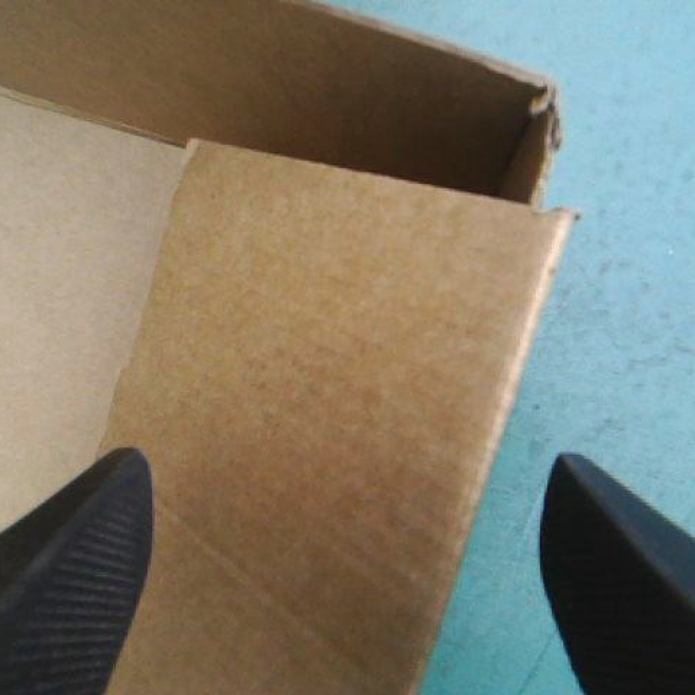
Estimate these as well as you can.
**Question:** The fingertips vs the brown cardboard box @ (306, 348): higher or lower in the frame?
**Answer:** Lower.

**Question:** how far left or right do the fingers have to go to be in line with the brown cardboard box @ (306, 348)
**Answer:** Left: 0.7 centimeters.

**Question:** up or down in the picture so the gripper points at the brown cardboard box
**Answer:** Up.

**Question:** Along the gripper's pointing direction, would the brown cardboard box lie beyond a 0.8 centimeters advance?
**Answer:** Yes.

